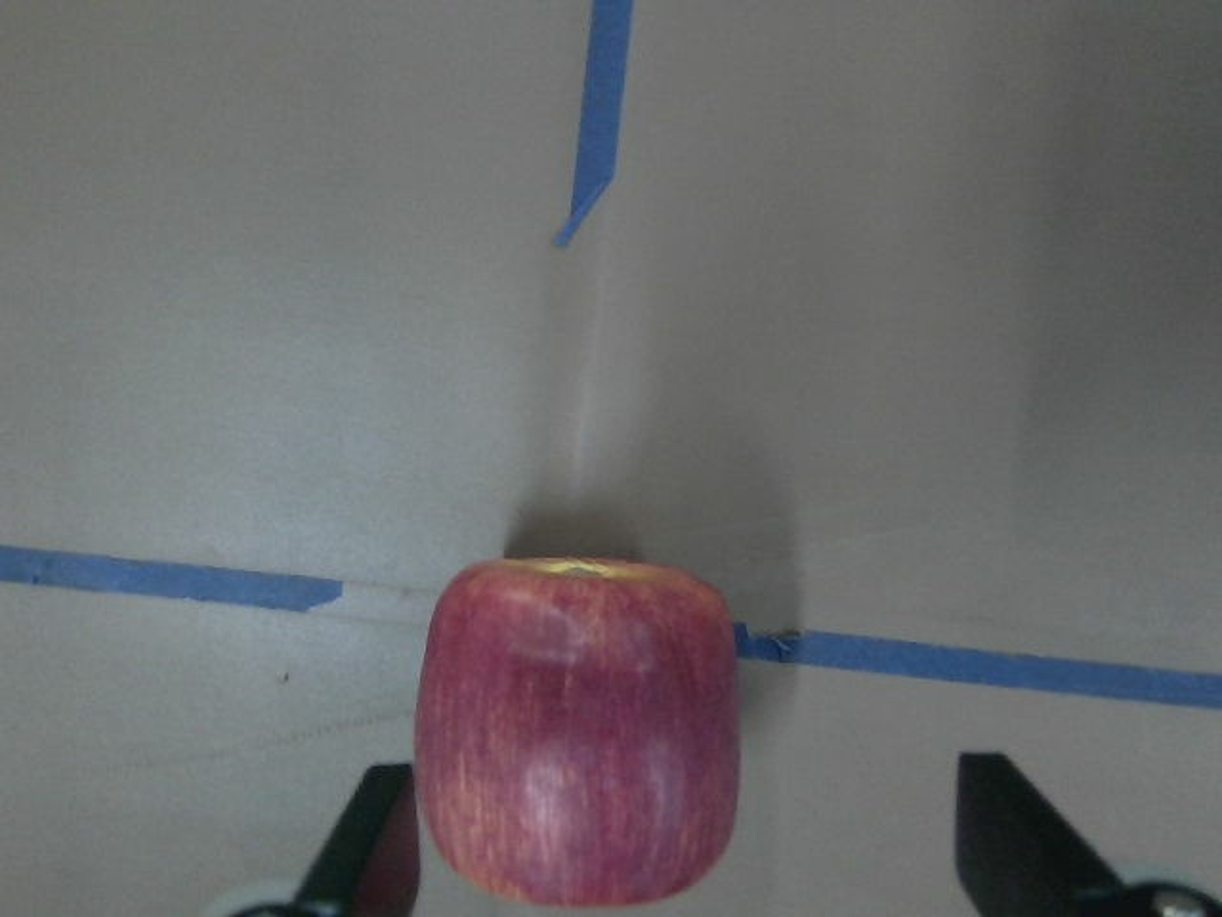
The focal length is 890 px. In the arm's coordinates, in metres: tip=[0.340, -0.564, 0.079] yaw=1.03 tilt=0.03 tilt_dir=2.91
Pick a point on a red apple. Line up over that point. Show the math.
Red apple: pixel (579, 702)
Spot straight below the gripper: (674, 735)
Error right in the image ≈ -0.019 m
Error up in the image ≈ 0.008 m
Image right, in the arm's axes = (cos(yaw), sin(yaw)) = (cos(1.03), sin(1.03)) = (0.515, 0.857)
Image up, in the arm's axes = (-sin(yaw), cos(yaw)) = (-0.857, 0.515)
Move = error right × image right + error up × image up = -0.019 × (0.515, 0.857) + 0.008 × (-0.857, 0.515) = (-0.017, -0.012) m
New position = tip + move = (0.340, -0.564) + (-0.017, -0.012) = (0.323, -0.576) m
Distance to move = √((-0.017)² + (-0.012)²) = 0.021 m
Lined up before the move (within 0.02 m)? 0.021 ≥ 0.02, so no
